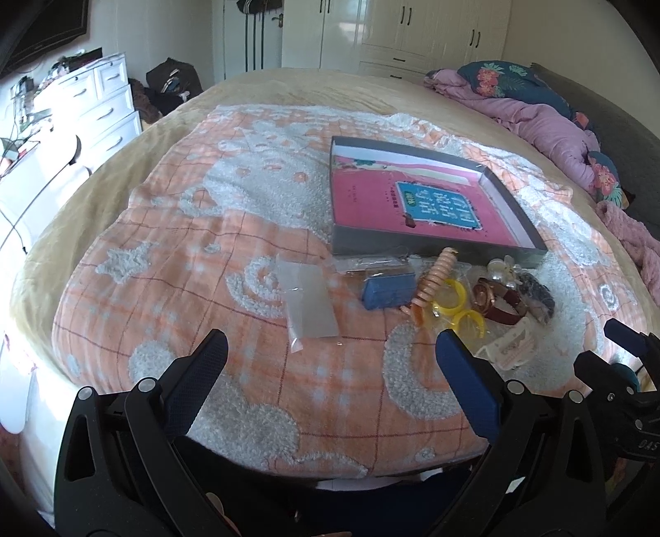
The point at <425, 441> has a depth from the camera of 15.9 centimetres.
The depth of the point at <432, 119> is 71.5 centimetres.
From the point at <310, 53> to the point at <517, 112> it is 205.9 centimetres.
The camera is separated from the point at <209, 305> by 20.4 centimetres.
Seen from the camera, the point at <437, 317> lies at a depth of 22.0 centimetres.
